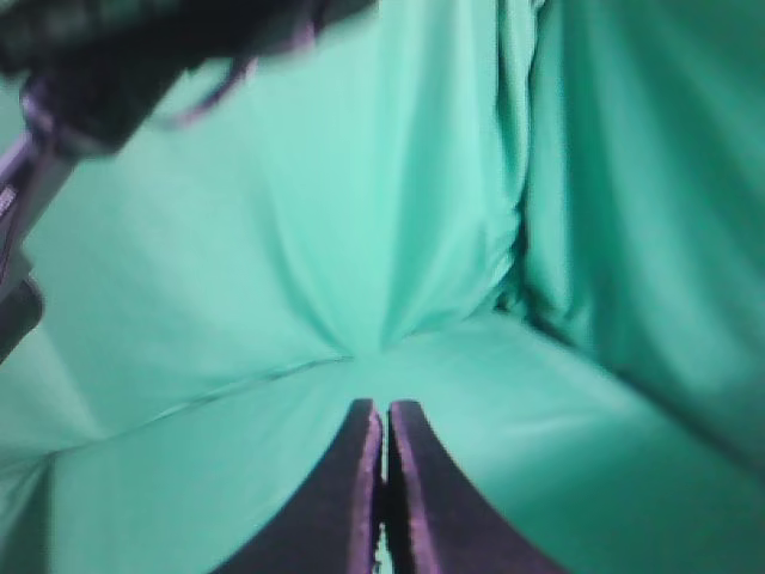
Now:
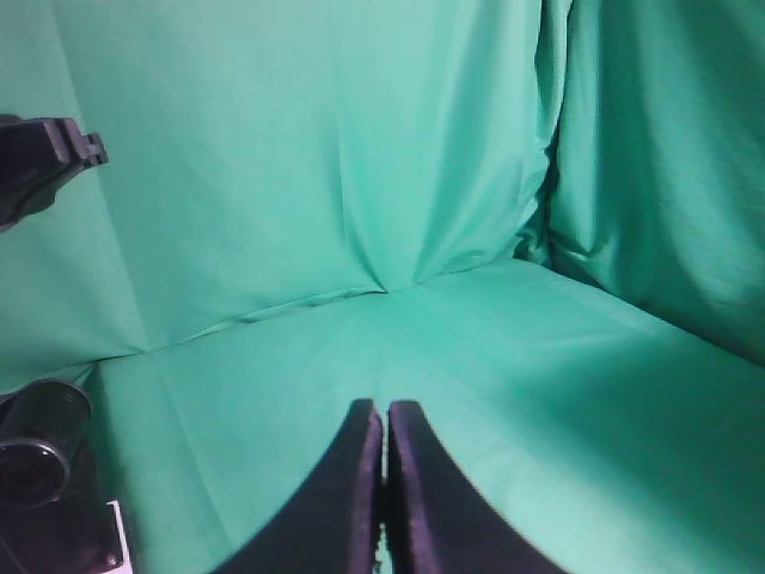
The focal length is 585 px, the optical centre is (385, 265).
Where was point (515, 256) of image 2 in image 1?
[497, 307]
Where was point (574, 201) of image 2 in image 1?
[546, 262]
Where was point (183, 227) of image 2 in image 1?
[121, 323]
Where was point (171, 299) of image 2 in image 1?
[118, 390]
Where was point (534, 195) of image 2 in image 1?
[508, 251]
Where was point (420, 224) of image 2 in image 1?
[382, 290]
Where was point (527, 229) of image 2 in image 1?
[505, 282]
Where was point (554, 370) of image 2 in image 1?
[509, 467]
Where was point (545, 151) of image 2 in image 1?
[514, 209]
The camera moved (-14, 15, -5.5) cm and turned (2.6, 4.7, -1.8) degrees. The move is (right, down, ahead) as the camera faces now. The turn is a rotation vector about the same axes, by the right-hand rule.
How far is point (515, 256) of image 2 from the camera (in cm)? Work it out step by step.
Match in image 1: (497, 307)
Lens distortion: small
With the camera's turn undone = (497, 307) rotated by (-2.6, -4.7, 1.8) degrees = (447, 336)
Disparity in y = 336 - 256 = 80 px
Pixels from centre = 336 - 265 = 71 px
Depth = (focal length × move down - pixels from centre × move ahead) / disparity = (585 × 15 - 71 × (-5.5)) / 80 = (8775 - (-390.5)) / 80 = 9165.5 / 80 = 114.6 cm
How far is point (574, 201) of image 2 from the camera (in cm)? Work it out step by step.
Match in image 1: (546, 262)
Lens distortion: small
With the camera's turn undone = (546, 262) rotated by (-2.6, -4.7, 1.8) degrees = (495, 293)
Disparity in y = 293 - 201 = 92 px
Pixels from centre = 293 - 265 = 28 px
Depth = (focal length × move down - pixels from centre × move ahead) / disparity = (585 × 15 - 28 × (-5.5)) / 92 = (8775 - (-154)) / 92 = 8929 / 92 = 97.1 cm
